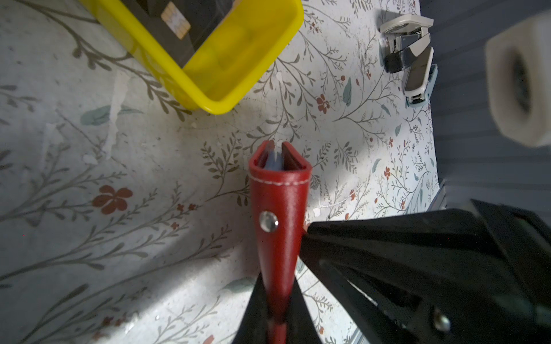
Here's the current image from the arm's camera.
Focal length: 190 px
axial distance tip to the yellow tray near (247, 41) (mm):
95
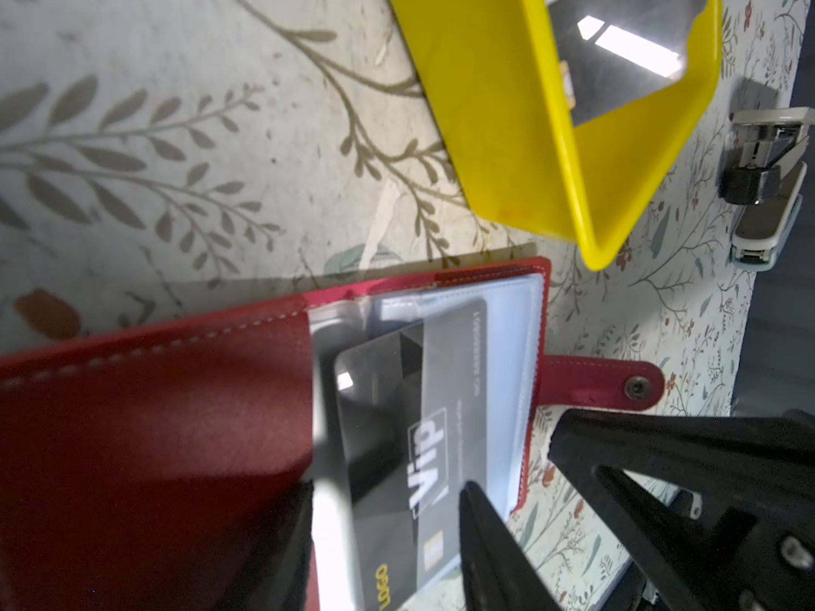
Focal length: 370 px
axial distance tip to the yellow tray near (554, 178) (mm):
19
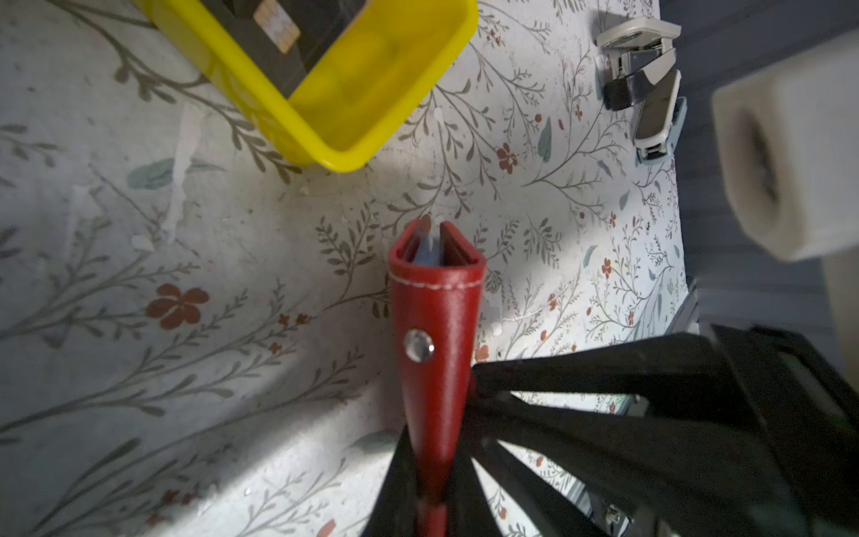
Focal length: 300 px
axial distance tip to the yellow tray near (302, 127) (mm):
22
